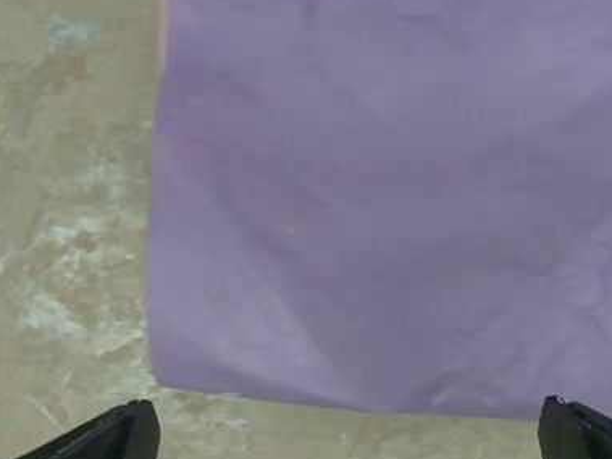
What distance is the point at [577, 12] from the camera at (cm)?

around 21.7 cm

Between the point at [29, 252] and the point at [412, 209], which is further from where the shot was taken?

the point at [29, 252]

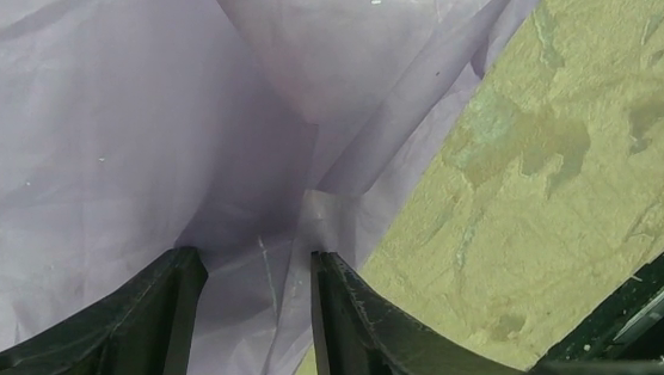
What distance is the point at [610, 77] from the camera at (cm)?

around 15.4 cm

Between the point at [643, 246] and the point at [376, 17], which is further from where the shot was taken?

the point at [643, 246]

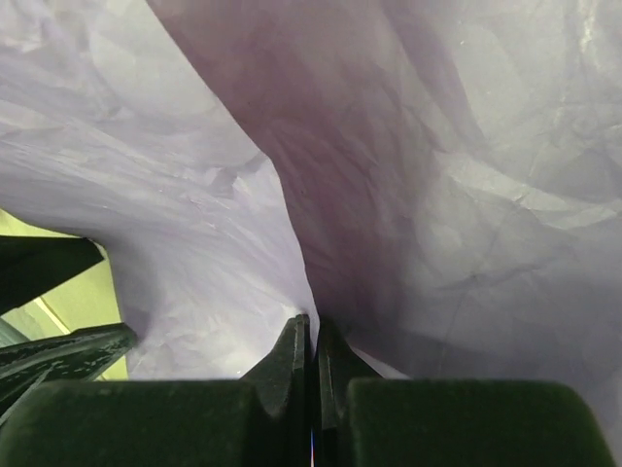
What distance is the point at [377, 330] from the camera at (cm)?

around 13.7 cm

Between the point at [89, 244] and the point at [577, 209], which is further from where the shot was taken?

the point at [89, 244]

